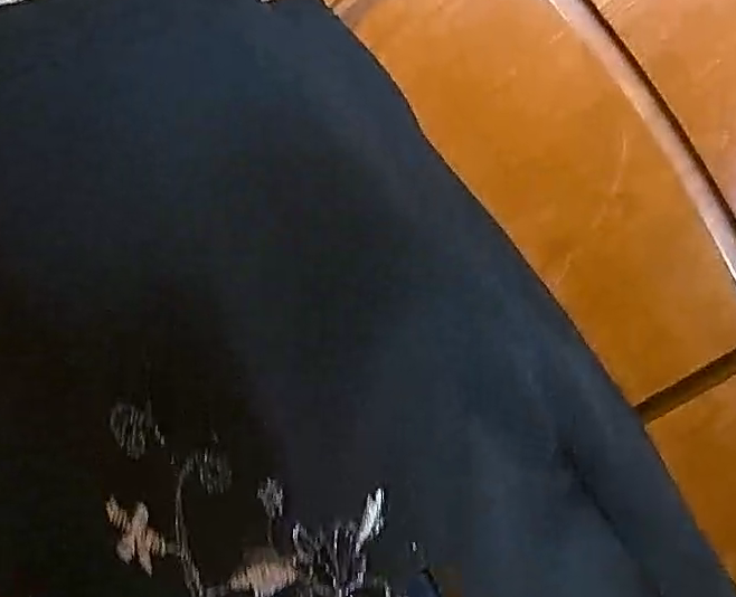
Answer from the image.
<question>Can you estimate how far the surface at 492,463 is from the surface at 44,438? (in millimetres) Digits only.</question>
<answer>167</answer>
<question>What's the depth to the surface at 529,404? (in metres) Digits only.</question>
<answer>0.265</answer>
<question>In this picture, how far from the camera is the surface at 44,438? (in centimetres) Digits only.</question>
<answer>10.0</answer>
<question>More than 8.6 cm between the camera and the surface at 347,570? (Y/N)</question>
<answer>Y</answer>
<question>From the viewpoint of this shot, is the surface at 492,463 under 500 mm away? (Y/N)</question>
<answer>Y</answer>
